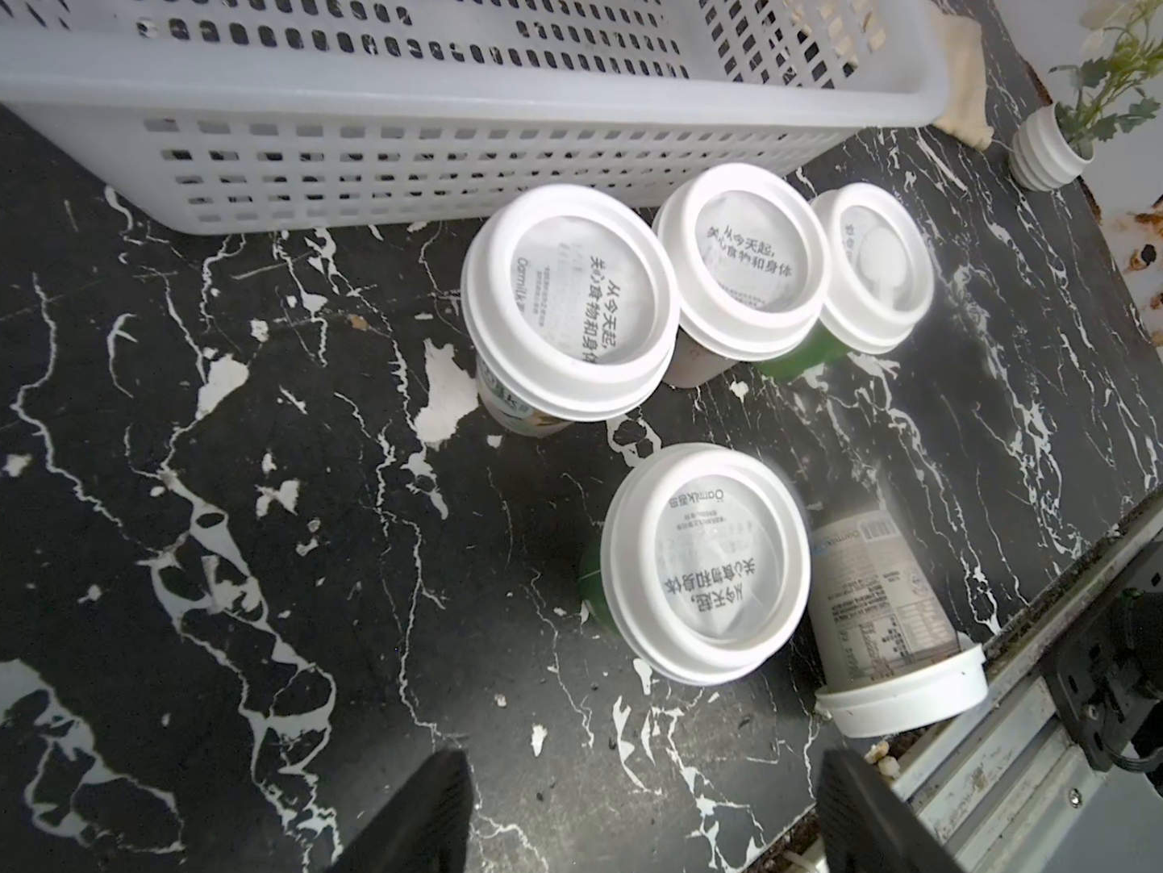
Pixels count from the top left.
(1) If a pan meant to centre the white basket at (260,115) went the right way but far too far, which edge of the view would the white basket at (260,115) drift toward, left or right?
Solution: right
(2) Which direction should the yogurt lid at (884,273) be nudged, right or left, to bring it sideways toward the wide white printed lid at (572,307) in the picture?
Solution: left
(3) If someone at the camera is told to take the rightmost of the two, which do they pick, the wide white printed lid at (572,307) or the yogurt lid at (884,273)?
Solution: the yogurt lid
